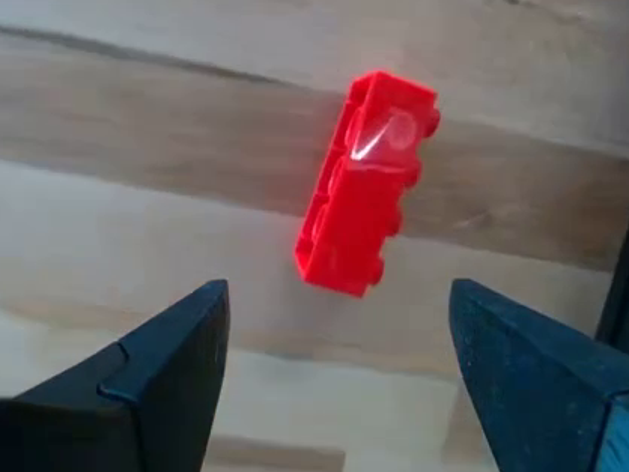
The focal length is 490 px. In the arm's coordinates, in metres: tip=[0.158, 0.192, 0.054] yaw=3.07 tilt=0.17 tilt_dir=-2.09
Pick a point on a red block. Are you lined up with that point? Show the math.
Red block: pixel (390, 114)
Going straight down, the gripper lands at: (322, 245)
Offset right in the picture: about 0.019 m
Offset up in the picture: about 0.039 m
Picture right, in the arm's axes = (cos(yaw), sin(yaw)) = (cos(3.07), sin(3.07)) = (-0.997, 0.072)
Picture up, in the arm's axes = (-sin(yaw), cos(yaw)) = (-0.072, -0.997)
Move = offset right * picture right + offset up * picture up = 0.019 * (-0.997, 0.072) + 0.039 * (-0.072, -0.997) = (-0.022, -0.038) m
New position = tip + move = (0.158, 0.192) + (-0.022, -0.038) = (0.136, 0.154) m
Length of the move = sqrt((-0.022)^2 + (-0.038)^2) = 0.044 m
Lined up (within 0.02 m)? 0.044 >= 0.02, so no
